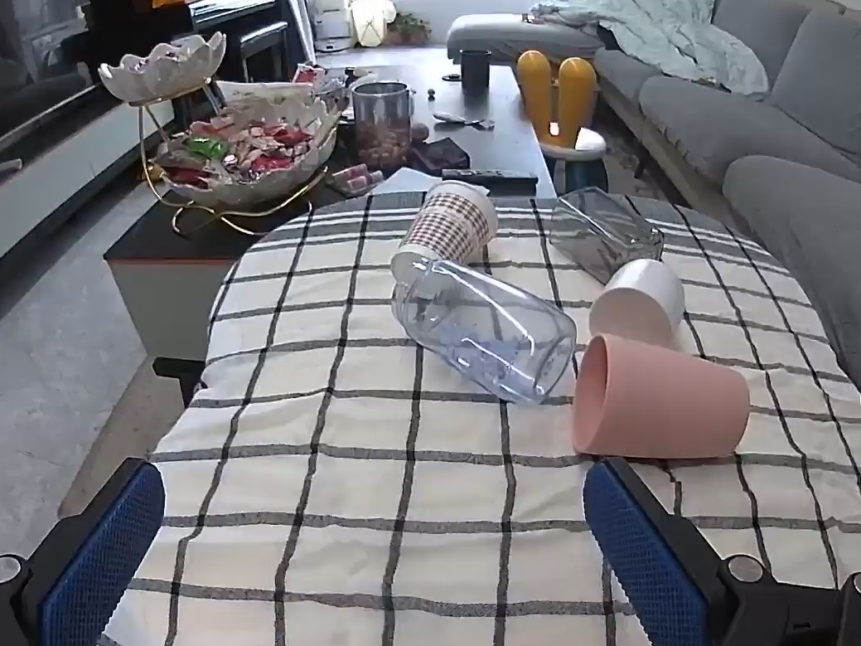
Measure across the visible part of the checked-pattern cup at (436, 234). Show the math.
Physical size ≈ 6.5 cm
Edge pixels: (413, 222), (478, 257)
Size in pixels = √((478 − 413)² + (257 − 222)²) = 74 px
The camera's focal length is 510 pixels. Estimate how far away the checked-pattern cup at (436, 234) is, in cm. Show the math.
Depth = focal length × physical size ÷ size in pixels = 510 × 6.5 ÷ 74 = 44.8 cm
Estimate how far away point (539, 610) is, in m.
0.225
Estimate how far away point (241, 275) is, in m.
0.482
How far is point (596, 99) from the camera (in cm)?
206.5
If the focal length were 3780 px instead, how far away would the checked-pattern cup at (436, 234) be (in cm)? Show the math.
Depth = focal length × physical size ÷ size in pixels = 3780 × 6.5 ÷ 74 = 332.0 cm
